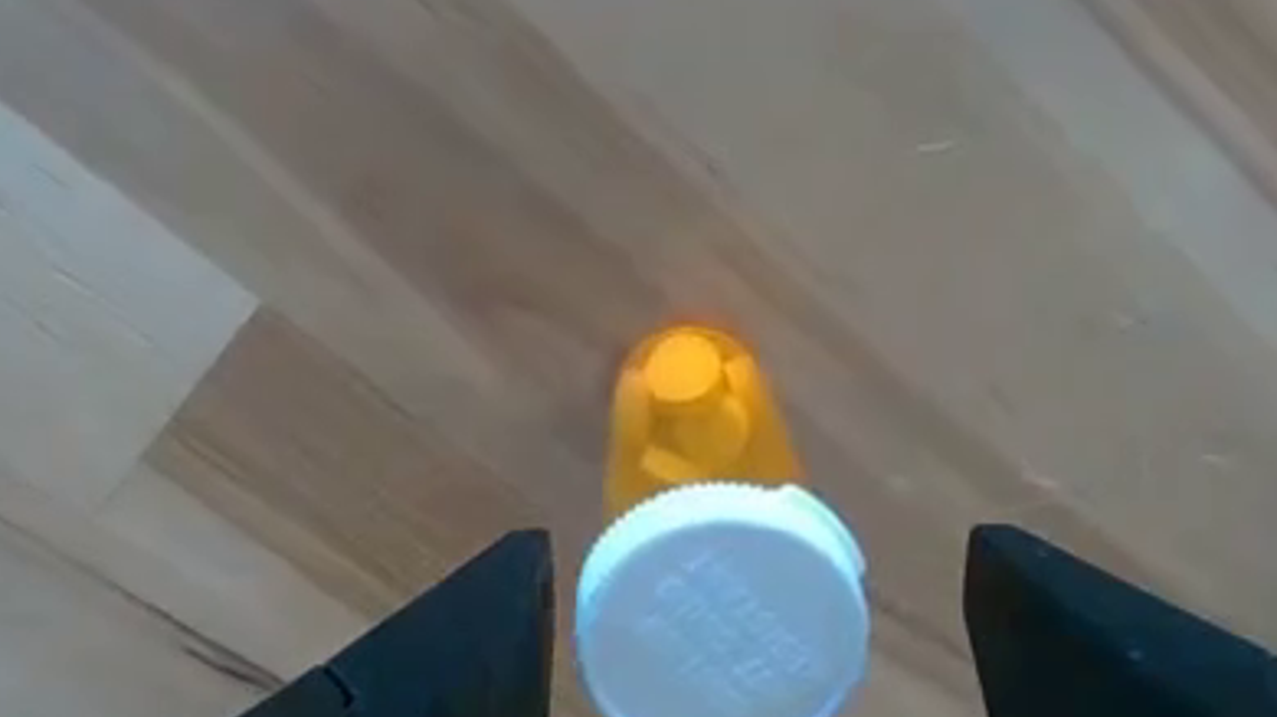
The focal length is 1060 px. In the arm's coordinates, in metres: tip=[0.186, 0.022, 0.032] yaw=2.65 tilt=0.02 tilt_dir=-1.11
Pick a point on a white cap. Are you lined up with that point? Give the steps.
White cap: at (725, 571)
Spot straight below the gripper: (777, 570)
Error right in the picture ≈ -0.006 m
Error up in the picture ≈ 0.011 m
Picture right, in the arm's axes = (cos(yaw), sin(yaw)) = (cos(2.65), sin(2.65)) = (-0.882, 0.472)
Picture up, in the arm's axes = (-sin(yaw), cos(yaw)) = (-0.472, -0.882)
Move = error right × picture right + error up × picture up = -0.006 × (-0.882, 0.472) + 0.011 × (-0.472, -0.882) = (0.000, -0.013) m
New position = tip + move = (0.186, 0.022) + (0.000, -0.013) = (0.186, 0.009) m
Length of the move = √(0.000² + (-0.013)²) = 0.013 m
Lined up (within 0.02 m)? 0.013 < 0.02, so yes
